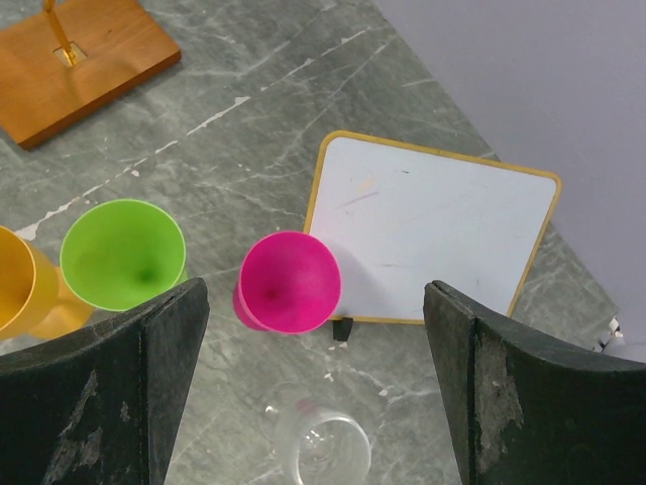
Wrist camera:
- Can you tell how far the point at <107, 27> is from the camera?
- 0.468m
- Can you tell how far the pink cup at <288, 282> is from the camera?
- 0.411m
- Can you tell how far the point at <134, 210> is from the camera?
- 0.307m
